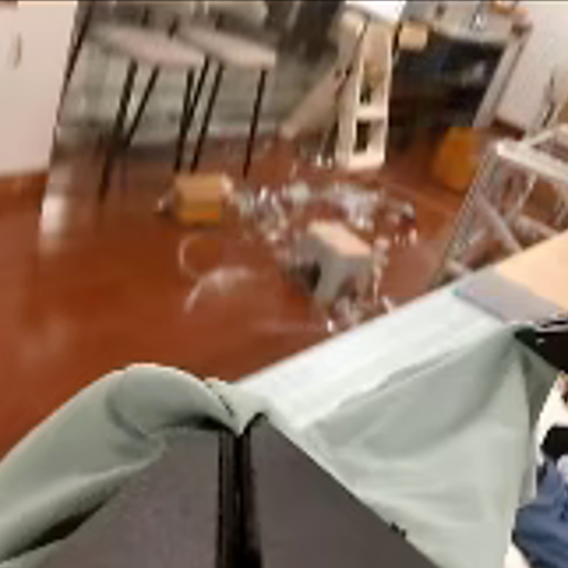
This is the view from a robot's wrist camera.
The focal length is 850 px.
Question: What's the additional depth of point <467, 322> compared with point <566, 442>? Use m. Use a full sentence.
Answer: Measured from the camera, point <467, 322> sits behind point <566, 442> by 0.45 metres.

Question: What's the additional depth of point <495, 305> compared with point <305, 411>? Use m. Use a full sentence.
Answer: Measured from the camera, point <495, 305> sits behind point <305, 411> by 0.62 metres.

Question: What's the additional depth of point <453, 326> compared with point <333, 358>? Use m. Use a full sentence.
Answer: Measured from the camera, point <453, 326> sits behind point <333, 358> by 0.27 metres.

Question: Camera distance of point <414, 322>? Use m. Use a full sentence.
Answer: Looking through the camera, point <414, 322> is about 1.66 metres away.

